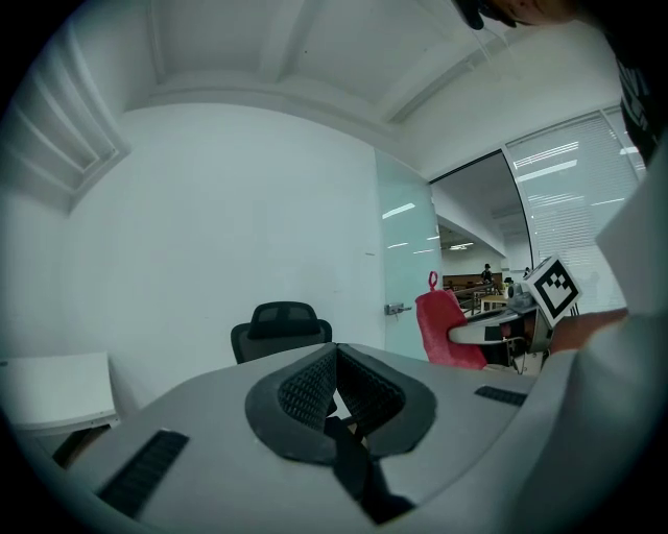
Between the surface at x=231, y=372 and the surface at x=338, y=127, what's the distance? about 1.777 meters
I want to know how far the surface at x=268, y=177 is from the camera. about 0.885 meters
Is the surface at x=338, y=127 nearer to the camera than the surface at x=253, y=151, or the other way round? the surface at x=253, y=151
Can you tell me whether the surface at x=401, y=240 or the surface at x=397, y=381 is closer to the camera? the surface at x=397, y=381
